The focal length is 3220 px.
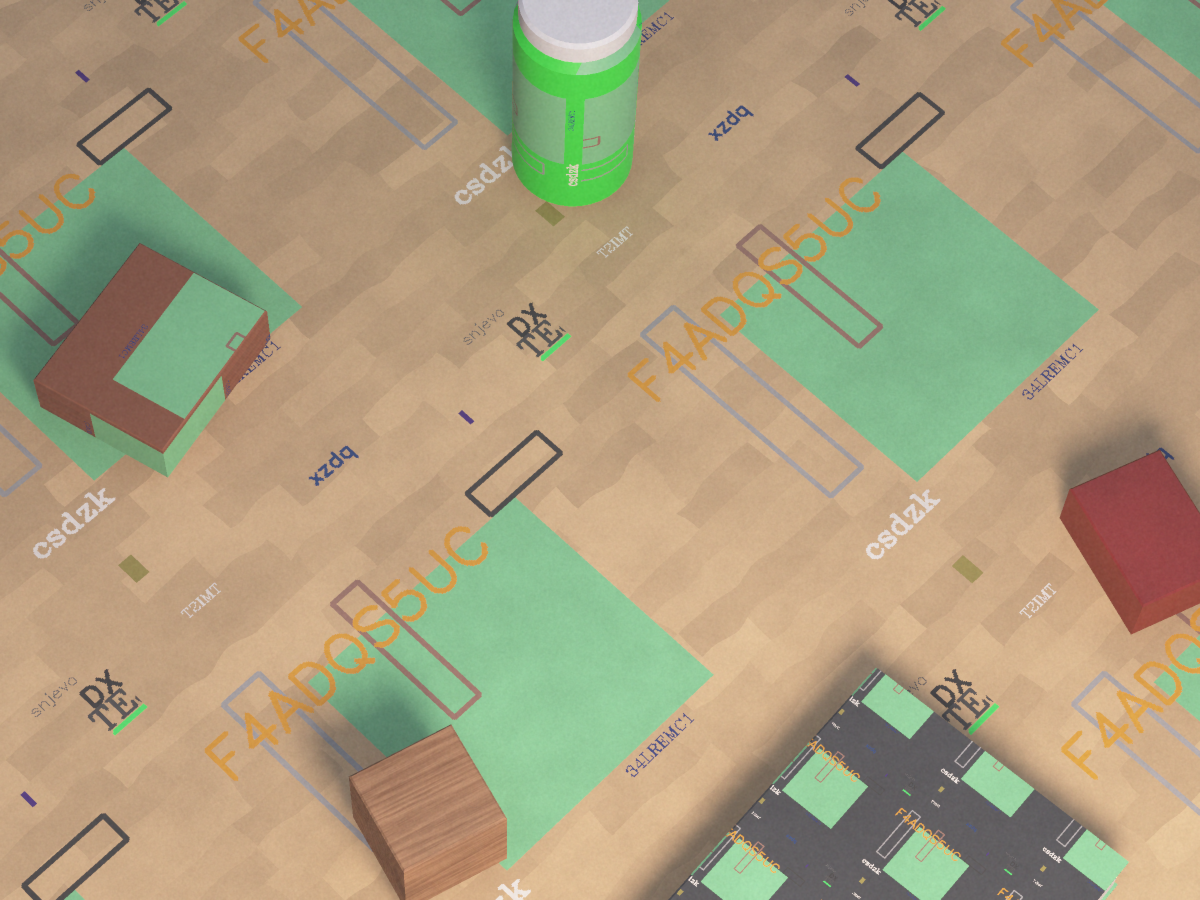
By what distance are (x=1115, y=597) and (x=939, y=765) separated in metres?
0.136

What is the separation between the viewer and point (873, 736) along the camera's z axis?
149.9 cm

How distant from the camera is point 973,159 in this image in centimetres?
168.6

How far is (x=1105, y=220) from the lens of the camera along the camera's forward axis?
1.671 meters

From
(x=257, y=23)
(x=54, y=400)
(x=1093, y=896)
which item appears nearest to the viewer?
(x=1093, y=896)

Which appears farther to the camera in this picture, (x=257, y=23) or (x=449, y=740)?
(x=257, y=23)

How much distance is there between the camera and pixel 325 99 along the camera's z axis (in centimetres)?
169.2

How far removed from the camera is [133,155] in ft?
5.487

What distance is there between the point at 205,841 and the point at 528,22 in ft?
1.370

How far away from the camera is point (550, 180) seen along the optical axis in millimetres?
1641

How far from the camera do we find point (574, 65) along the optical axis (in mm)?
1551

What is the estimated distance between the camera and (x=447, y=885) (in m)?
1.485

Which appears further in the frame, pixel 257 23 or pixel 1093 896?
pixel 257 23

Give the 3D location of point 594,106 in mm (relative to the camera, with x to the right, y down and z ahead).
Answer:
(-3, -169, 1579)

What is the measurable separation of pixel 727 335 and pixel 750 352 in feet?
0.049

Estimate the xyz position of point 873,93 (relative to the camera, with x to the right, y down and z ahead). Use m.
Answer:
(0.145, -0.189, 1.704)

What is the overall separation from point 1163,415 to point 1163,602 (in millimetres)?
120
